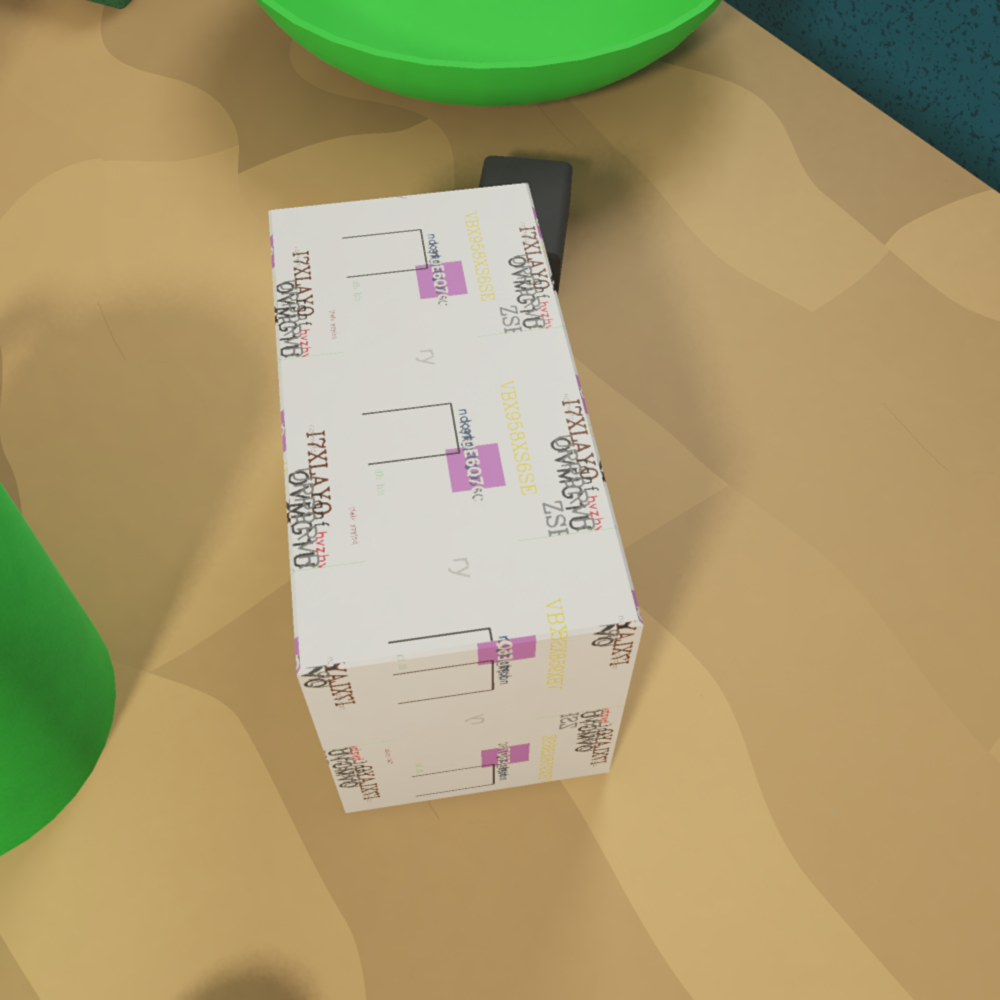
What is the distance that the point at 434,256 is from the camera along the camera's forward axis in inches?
9.91

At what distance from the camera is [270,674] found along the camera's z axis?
27.7 centimetres

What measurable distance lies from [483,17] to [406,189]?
9.9cm

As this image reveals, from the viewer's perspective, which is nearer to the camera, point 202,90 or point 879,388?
point 879,388

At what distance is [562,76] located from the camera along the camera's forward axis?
1.156 feet

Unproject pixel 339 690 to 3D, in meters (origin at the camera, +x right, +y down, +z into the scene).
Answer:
(-0.030, 0.035, 0.202)

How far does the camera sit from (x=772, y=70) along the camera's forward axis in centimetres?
41.8

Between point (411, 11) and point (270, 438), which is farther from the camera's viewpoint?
point (411, 11)

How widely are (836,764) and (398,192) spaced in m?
0.235

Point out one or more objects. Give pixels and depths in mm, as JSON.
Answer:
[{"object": "box", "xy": [444, 502], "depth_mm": 214}]

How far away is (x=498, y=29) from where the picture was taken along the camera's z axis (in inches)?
16.75

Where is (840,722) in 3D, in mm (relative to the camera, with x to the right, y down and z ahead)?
(84, 55, 270)

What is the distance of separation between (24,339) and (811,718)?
10.11 inches

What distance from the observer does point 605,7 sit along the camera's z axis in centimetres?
43.3

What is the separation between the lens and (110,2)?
0.437m

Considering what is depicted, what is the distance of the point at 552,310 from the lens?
0.242 metres

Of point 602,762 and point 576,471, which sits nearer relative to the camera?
point 576,471

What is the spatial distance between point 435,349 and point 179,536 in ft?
0.349
